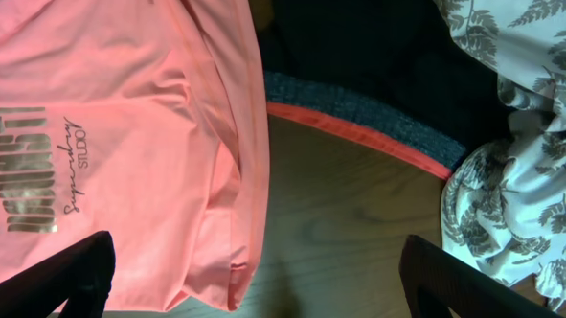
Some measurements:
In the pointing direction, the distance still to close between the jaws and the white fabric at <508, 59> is 200 mm.
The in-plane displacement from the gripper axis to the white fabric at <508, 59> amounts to 215 mm right and 27 mm up.
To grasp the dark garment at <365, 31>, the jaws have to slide right.
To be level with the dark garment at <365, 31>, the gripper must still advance 288 mm.
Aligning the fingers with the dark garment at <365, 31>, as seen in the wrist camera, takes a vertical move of 43 mm up.
